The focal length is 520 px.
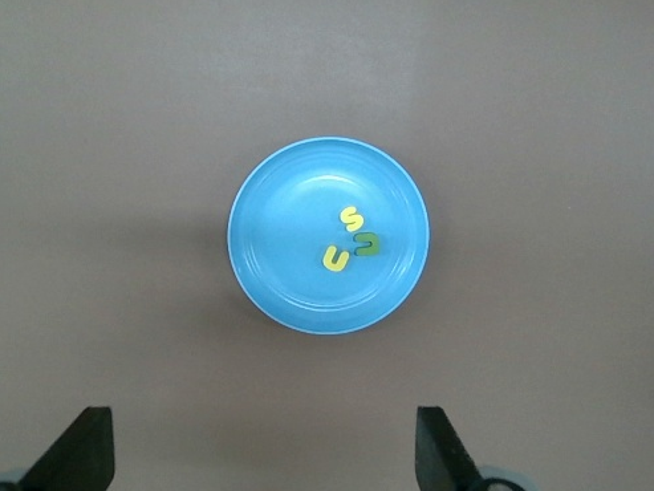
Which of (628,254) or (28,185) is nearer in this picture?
(28,185)

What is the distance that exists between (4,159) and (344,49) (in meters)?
0.352

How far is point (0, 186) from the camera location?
49.2 cm

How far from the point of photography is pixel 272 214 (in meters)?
0.512

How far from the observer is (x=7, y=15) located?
1.506 ft

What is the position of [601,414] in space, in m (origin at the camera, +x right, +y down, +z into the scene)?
(0.304, 0.187, 0.592)

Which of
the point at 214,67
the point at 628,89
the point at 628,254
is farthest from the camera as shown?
the point at 628,254

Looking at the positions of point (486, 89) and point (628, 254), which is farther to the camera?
point (628, 254)

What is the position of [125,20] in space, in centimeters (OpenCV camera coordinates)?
(-19.2, -21.4, 46.8)

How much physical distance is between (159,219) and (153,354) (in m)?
0.146

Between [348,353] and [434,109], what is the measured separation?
26.7 centimetres

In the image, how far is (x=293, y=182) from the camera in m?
0.507

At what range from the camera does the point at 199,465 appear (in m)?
0.571

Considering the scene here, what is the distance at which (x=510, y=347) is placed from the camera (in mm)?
568

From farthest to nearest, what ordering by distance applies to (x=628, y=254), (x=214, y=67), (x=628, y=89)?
(x=628, y=254), (x=628, y=89), (x=214, y=67)

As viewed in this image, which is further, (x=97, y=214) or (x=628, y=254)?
(x=628, y=254)

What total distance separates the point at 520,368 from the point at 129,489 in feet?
1.485

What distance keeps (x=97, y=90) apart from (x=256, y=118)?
0.514 feet

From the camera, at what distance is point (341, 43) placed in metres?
0.488

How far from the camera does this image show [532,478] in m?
0.603

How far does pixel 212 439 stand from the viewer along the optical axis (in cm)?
56.6

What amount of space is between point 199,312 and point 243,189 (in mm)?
143

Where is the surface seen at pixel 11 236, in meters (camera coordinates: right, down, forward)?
(-0.322, -0.009, 0.504)
